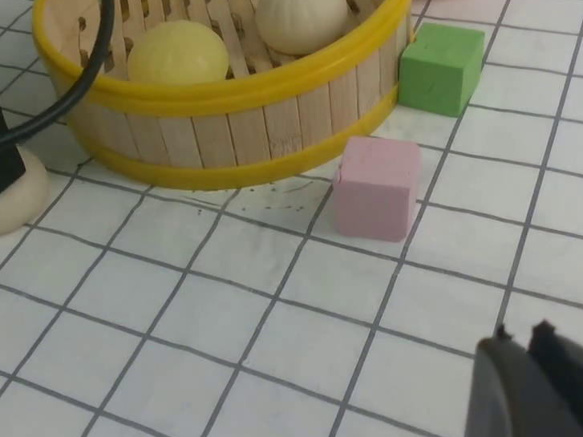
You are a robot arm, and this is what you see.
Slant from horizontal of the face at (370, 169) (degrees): 3
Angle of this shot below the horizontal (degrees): 47
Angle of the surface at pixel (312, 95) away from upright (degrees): 0
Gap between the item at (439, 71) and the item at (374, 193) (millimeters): 63
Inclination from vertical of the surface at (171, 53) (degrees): 72
